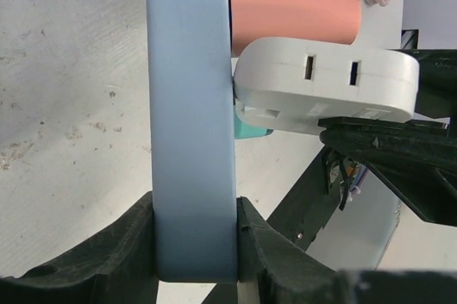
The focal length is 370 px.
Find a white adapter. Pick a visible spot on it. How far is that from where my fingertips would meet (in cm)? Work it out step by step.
Where the fingertips would meet: at (198, 202), depth ≈ 14.9 cm
White adapter: at (306, 81), depth ≈ 10.7 cm
Ahead = object depth - fingertip depth = 10.7 - 14.9 = -4.2 cm
Right of the fingertips ≈ 3.2 cm
Down from the fingertips ≈ -3.9 cm
Distance = √(ahead² + right² + down²) = √((-4.2)² + 3.2² + (-3.9)²) = 6.6 cm
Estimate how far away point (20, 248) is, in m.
0.199
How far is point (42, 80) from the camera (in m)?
0.187
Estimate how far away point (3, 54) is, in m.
0.171
